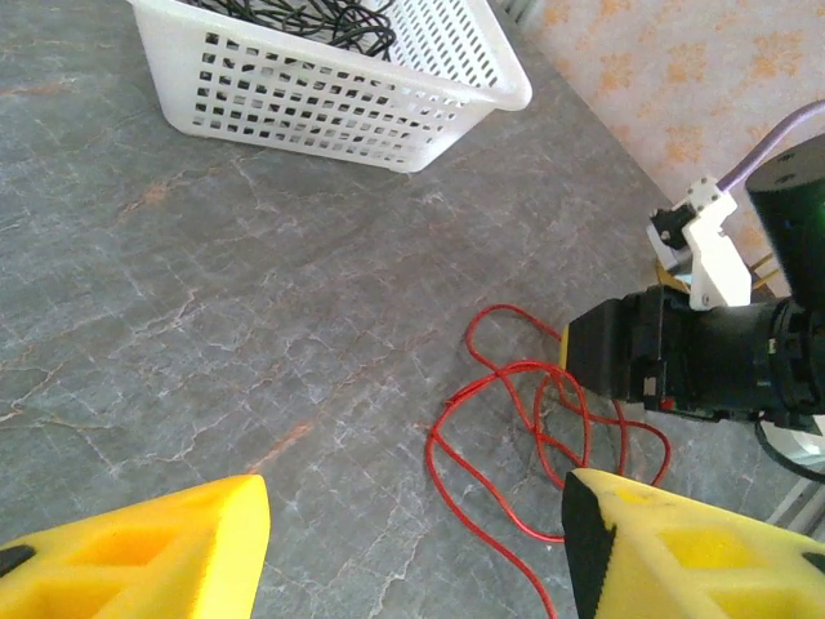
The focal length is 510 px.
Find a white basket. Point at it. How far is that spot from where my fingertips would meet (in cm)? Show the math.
Where the fingertips would meet: pixel (412, 498), depth ~ 9.4 cm
White basket: pixel (236, 80), depth ~ 28.9 cm
Ahead = object depth - fingertip depth = 28.9 - 9.4 = 19.5 cm
Right of the fingertips ~ -9.9 cm
Down from the fingertips ~ -16.7 cm
Total distance = sqrt(ahead**2 + right**2 + down**2) = sqrt(19.5**2 + (-9.9)**2 + (-16.7)**2) = 27.5 cm
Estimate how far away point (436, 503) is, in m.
0.269
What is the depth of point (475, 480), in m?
0.287
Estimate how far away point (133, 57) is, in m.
0.358
